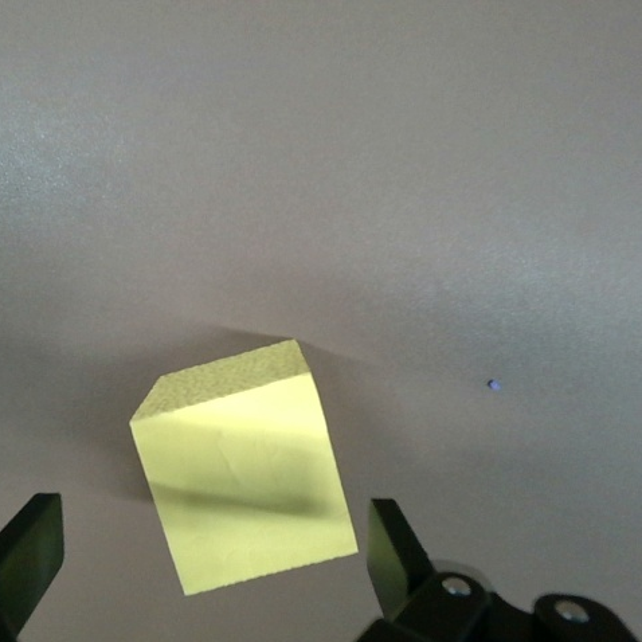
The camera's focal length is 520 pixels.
Input: How far do the fingertips need to slide left or right to match up with the yellow block at (231, 433)?
Output: right 0.005m
Input: Going by the picture from the wrist, should the gripper shift up or shift down to point at the yellow block at (231, 433)?
Output: up
Input: How far into the scene is the yellow block at (231, 433), counting from the camera?
Output: 0.163m
